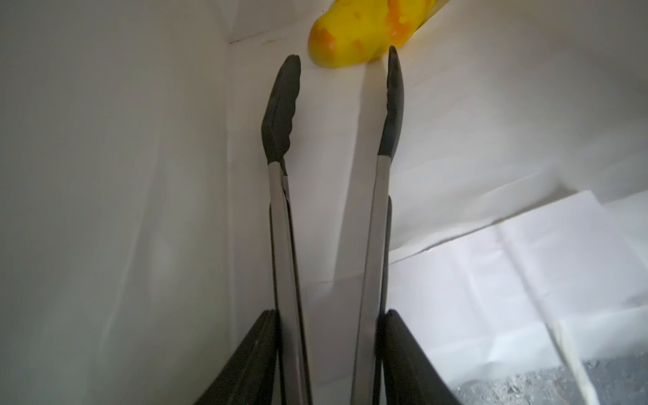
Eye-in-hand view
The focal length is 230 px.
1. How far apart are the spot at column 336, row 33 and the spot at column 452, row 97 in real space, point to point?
The Euclidean distance from the spot at column 336, row 33 to the spot at column 452, row 97 measures 10.6 cm.
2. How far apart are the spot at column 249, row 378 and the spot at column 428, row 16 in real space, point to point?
The Euclidean distance from the spot at column 249, row 378 to the spot at column 428, row 16 measures 25.5 cm.
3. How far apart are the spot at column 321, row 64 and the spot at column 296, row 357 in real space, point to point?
The Euclidean distance from the spot at column 321, row 64 to the spot at column 296, row 357 measures 20.6 cm.
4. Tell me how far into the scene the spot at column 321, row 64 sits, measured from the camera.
Seen from the camera, the spot at column 321, row 64 lies at a depth of 20.5 cm.
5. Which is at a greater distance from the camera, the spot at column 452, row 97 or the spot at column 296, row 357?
Comparing the spot at column 296, row 357 and the spot at column 452, row 97, the more distant object is the spot at column 452, row 97.
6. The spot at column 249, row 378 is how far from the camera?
From the viewpoint of this photo, the spot at column 249, row 378 is 6.6 cm away.
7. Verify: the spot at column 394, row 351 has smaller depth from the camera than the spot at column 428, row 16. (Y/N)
Y
